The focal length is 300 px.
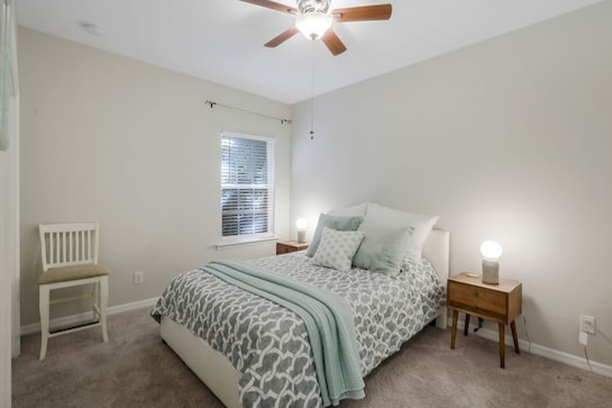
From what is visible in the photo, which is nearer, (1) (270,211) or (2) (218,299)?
(2) (218,299)

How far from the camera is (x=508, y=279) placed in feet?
8.12

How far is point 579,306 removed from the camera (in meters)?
2.18

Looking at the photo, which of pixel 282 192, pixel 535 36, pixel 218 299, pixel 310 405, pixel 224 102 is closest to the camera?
pixel 310 405

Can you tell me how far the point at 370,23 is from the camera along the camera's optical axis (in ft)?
7.80

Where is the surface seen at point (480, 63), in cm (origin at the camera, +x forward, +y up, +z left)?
(265, 126, -156)

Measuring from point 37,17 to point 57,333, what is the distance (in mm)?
2492

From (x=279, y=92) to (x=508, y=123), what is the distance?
2.73 m

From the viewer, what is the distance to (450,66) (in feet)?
9.31

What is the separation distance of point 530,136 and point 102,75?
3881mm

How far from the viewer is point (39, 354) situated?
2.32 m

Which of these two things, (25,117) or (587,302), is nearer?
(587,302)

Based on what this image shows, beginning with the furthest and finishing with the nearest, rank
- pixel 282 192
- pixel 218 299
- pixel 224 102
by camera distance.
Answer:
1. pixel 282 192
2. pixel 224 102
3. pixel 218 299

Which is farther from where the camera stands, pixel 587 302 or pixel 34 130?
pixel 34 130

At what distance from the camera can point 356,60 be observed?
9.99ft

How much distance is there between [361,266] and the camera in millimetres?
2584

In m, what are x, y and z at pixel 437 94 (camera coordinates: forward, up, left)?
(2.94, 1.08, -1.30)

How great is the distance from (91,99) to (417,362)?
144 inches

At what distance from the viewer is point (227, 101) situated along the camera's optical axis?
3.84 metres

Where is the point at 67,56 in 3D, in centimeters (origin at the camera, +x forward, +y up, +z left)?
(278, 133, 215)

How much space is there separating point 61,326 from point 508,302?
372cm

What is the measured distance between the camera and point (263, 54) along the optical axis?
297cm

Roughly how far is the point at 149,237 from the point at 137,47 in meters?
1.89
